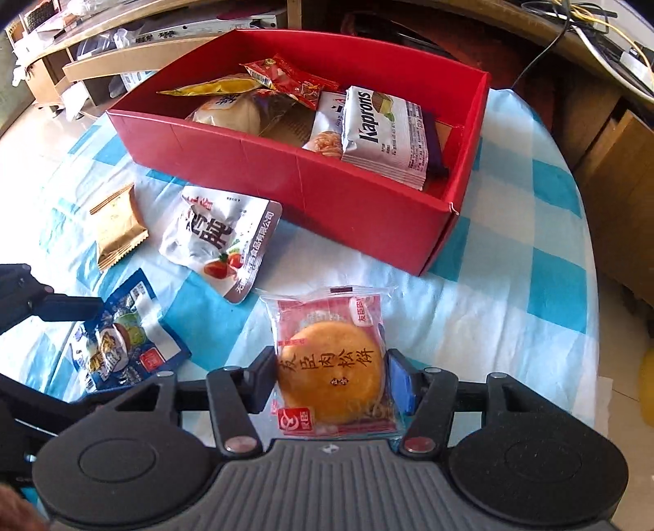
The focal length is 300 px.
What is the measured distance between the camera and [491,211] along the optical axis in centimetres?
20.2

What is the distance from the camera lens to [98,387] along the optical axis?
14.0cm

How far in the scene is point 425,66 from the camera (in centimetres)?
20.8

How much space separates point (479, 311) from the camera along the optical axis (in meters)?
0.172

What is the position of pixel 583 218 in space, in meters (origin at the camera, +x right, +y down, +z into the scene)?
(0.227, -0.059, 0.197)

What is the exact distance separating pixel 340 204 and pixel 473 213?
0.111 m

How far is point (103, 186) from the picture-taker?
0.223 metres

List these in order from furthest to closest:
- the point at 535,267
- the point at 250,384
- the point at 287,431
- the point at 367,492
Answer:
the point at 535,267
the point at 287,431
the point at 250,384
the point at 367,492

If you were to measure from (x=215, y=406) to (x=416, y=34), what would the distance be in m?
0.427

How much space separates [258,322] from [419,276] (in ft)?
0.329

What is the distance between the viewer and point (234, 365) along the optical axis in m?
0.162

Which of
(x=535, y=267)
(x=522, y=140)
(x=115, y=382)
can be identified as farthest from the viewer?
(x=522, y=140)

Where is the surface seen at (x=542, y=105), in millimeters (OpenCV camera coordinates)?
(323, -271, 317)

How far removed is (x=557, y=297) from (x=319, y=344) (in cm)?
17.1

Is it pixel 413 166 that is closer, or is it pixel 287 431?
pixel 287 431

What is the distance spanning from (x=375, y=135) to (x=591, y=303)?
0.656ft

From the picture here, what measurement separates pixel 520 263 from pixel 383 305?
0.349ft

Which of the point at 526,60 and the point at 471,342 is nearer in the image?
the point at 471,342

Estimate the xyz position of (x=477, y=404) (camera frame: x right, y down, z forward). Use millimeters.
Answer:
(46, 38, 82)

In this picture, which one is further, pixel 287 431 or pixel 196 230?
pixel 196 230

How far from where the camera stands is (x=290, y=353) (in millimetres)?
129

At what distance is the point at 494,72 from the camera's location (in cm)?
26.9

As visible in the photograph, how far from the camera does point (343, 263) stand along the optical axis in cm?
18.7
